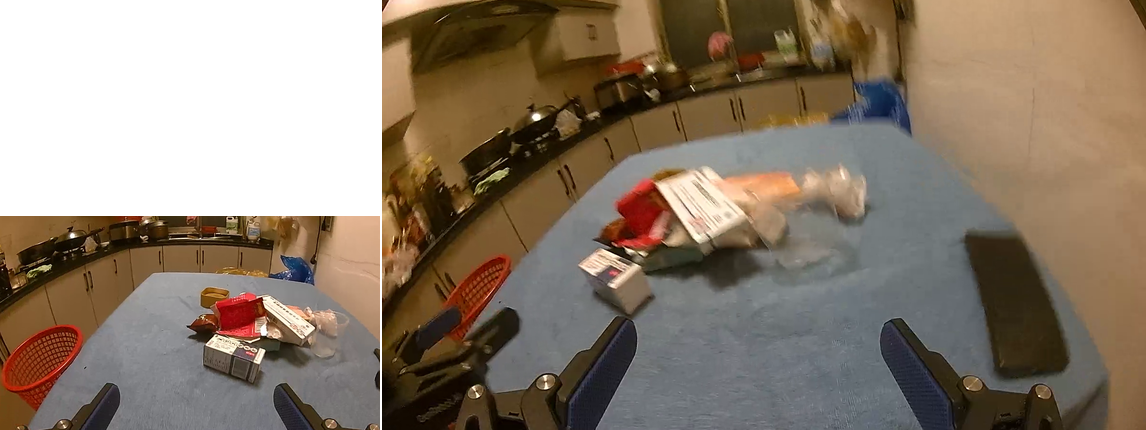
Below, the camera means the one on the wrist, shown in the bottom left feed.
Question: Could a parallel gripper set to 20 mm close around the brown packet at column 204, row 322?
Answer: no

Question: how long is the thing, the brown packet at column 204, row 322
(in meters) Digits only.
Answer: 0.045

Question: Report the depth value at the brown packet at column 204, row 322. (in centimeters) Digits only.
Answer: 29.6

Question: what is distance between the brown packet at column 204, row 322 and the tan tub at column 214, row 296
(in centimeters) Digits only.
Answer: 16.7

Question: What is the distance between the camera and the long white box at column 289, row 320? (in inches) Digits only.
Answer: 10.2

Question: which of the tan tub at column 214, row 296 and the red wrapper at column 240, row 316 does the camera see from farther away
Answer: tan tub

